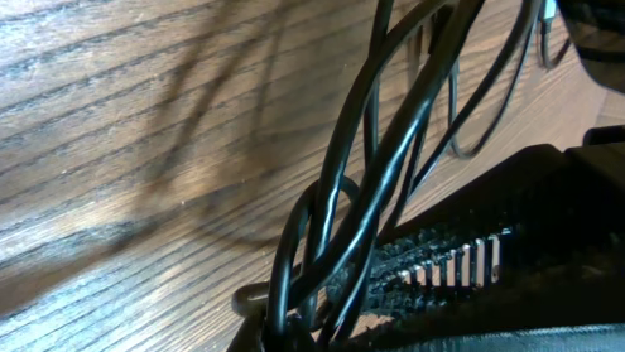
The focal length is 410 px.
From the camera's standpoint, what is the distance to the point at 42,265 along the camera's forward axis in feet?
0.306

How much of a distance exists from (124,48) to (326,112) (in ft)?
0.276

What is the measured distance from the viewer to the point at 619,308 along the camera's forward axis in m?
0.073

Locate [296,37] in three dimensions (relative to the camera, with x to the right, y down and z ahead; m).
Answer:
(-0.006, -0.046, 0.136)

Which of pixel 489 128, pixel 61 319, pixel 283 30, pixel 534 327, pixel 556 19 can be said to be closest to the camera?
pixel 534 327

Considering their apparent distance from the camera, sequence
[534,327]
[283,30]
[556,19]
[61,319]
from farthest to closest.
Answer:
[556,19], [283,30], [61,319], [534,327]

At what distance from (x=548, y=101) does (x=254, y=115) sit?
16.24 inches

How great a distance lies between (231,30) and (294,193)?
68mm

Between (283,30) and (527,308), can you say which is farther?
(283,30)

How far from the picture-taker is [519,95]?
0.358m

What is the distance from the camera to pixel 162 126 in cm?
10.8

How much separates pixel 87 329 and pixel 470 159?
0.914 feet

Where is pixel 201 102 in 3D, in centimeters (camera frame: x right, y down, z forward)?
(-3.2, -2.1, 11.5)

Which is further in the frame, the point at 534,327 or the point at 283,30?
the point at 283,30

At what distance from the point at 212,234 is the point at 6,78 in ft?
0.243

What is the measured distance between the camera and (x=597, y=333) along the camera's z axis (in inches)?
2.84

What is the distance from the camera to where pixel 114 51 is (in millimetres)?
92

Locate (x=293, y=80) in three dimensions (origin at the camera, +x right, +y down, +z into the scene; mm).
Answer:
(-7, -33, 141)

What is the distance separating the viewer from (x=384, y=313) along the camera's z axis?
134 mm

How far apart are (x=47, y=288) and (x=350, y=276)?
7.9cm

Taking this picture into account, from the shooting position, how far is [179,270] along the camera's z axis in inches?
5.03

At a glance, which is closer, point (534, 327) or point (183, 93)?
point (534, 327)

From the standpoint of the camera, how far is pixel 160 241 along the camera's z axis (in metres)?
0.119
